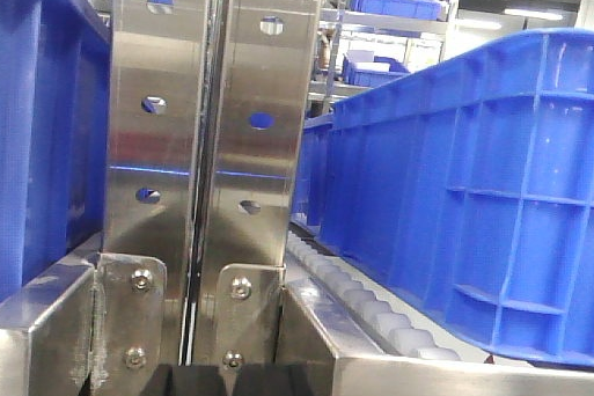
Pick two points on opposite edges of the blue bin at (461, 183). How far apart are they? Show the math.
True size ≈ 15.2 cm
Edges: (461, 56), (461, 336)
Size in the image = 336 - 56 = 280 px
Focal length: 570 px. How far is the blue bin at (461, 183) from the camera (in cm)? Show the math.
Distance = focal length × true size / size in the image = 570 × 15.2 / 280 = 30.9 cm
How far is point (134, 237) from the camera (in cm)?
31.2
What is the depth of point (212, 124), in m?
0.304
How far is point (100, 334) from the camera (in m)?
0.321
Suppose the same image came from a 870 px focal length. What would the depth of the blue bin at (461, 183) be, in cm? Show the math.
Distance = focal length × true size / size in the image = 870 × 15.2 / 280 = 47.2 cm
